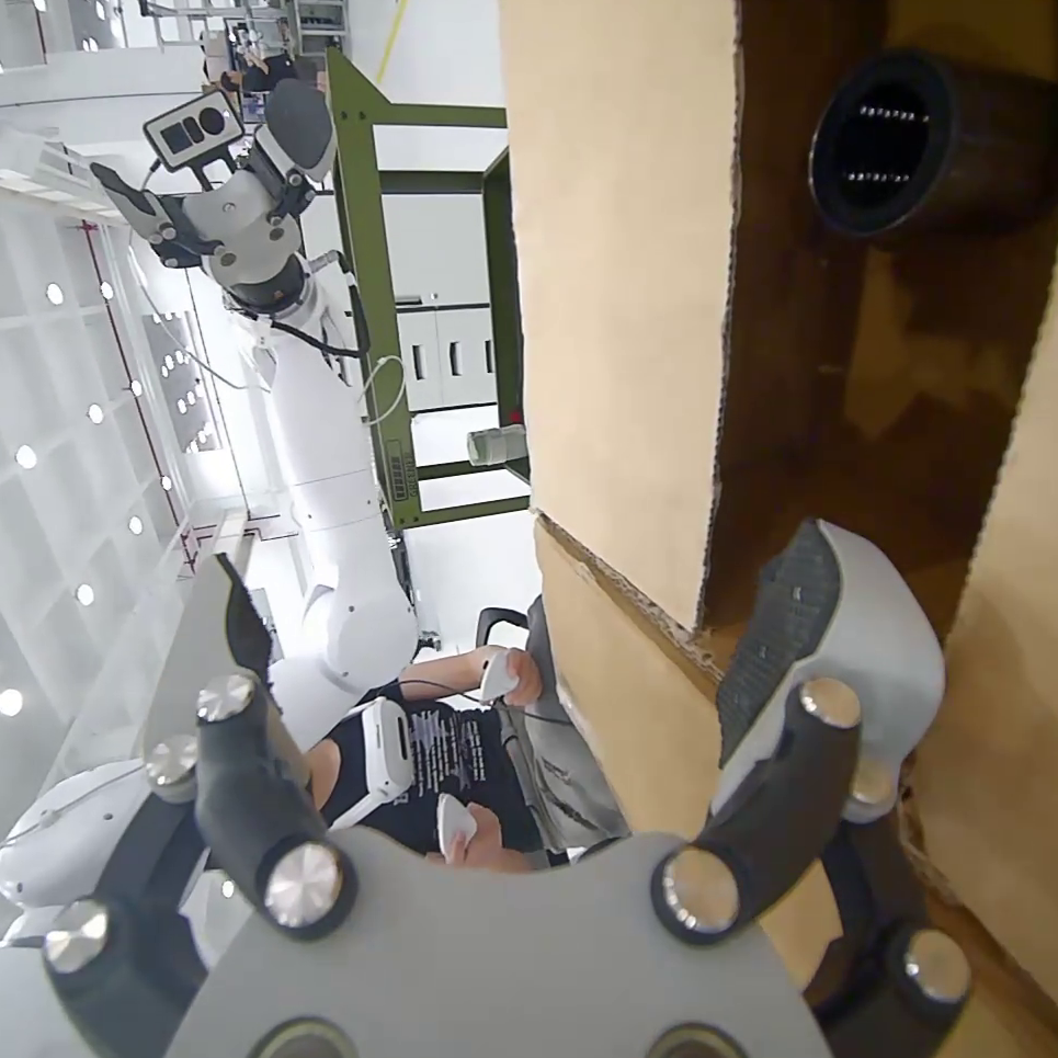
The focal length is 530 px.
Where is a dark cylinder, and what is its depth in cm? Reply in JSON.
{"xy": [882, 146], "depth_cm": 15.6}
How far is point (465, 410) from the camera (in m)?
2.247
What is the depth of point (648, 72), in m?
0.111
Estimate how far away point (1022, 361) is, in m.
0.173
